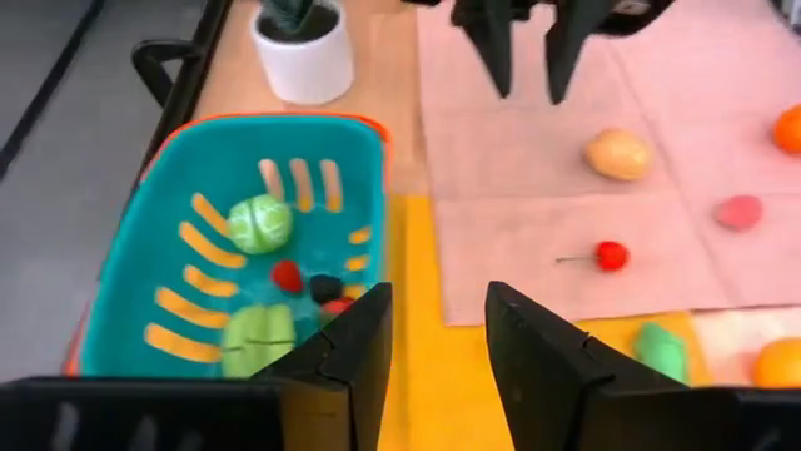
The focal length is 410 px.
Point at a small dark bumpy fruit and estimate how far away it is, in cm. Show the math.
Position in the image: (327, 286)
Edges: (311, 290), (342, 290)
Apparent size = 342 - 311 = 31 px
Physical size: about 2.4 cm
Depth = focal length * physical size / apparent size = 410 * 2.4 / 31 = 31.7 cm
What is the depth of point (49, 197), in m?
1.439
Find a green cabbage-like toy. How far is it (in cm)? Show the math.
Position in the image: (259, 217)
Edges: (229, 230), (291, 218)
Apparent size = sqrt((291 - 229)^2 + (230 - 218)^2) = 63 px
Physical size: about 5.0 cm
Depth = focal length * physical size / apparent size = 410 * 5.0 / 63 = 32.5 cm
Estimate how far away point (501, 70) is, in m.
0.267
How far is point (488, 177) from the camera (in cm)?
38.6
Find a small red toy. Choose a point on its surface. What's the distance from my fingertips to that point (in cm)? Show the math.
Where the fingertips would meet: at (441, 300), depth: about 11.0 cm
Small red toy: at (284, 274), depth: about 31.8 cm
Ahead = object depth - fingertip depth = 31.8 - 11.0 = 20.8 cm
Right of the fingertips: about -10.4 cm
Down from the fingertips: about 1.7 cm
Total distance = sqrt(ahead^2 + right^2 + down^2) = sqrt(20.8^2 + (-10.4)^2 + 1.7^2) = 23.3 cm
